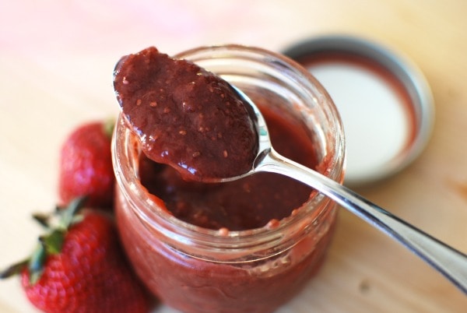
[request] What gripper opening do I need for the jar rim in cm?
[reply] about 6.7 centimetres
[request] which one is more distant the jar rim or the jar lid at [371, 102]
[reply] the jar lid
